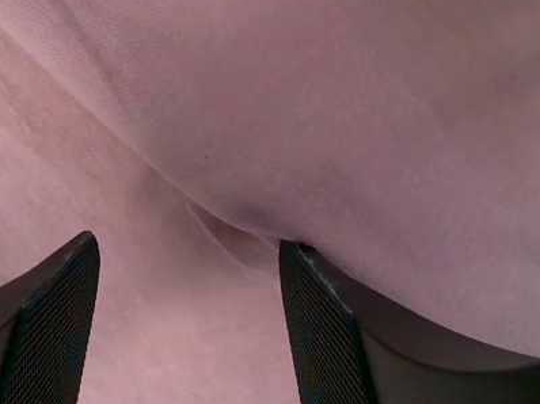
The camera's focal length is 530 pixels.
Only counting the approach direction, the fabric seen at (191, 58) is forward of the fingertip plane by 3 cm.
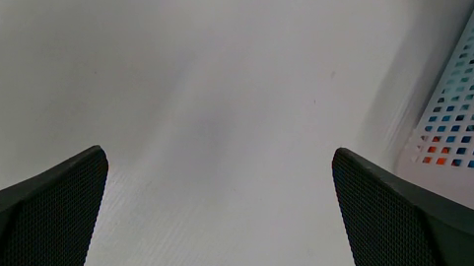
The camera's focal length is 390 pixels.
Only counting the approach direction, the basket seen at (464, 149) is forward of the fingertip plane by 9 cm.
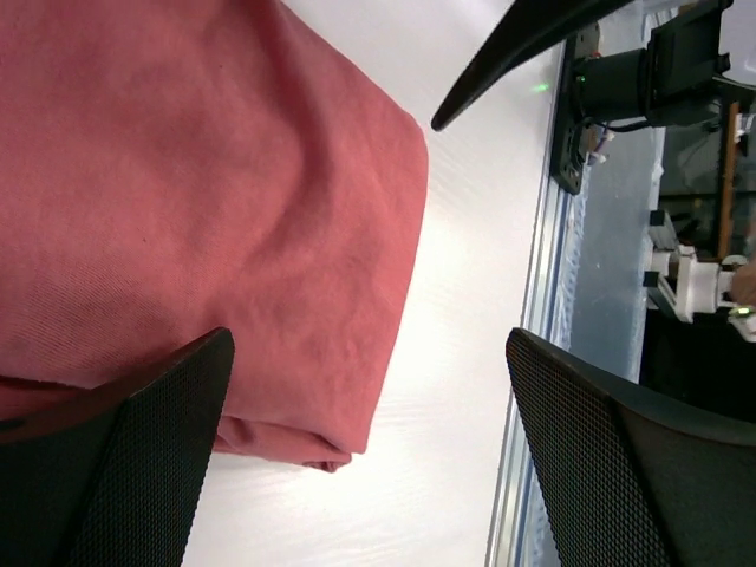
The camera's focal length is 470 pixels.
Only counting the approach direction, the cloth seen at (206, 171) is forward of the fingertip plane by 4 cm.
